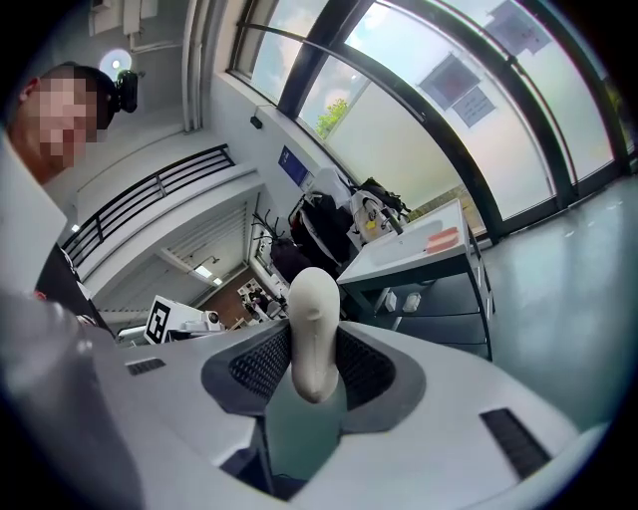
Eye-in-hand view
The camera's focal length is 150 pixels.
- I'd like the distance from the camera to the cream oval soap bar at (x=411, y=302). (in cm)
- The cream oval soap bar at (x=411, y=302) sits about 75.2 cm away.
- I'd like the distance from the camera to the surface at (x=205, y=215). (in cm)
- The surface at (x=205, y=215) sits about 189.5 cm away.
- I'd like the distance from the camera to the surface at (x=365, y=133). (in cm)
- The surface at (x=365, y=133) sits about 126.8 cm away.
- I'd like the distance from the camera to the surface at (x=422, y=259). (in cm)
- The surface at (x=422, y=259) sits about 46.6 cm away.
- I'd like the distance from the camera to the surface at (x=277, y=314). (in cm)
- The surface at (x=277, y=314) sits about 440.0 cm away.
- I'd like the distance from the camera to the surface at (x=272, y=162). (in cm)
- The surface at (x=272, y=162) sits about 192.9 cm away.
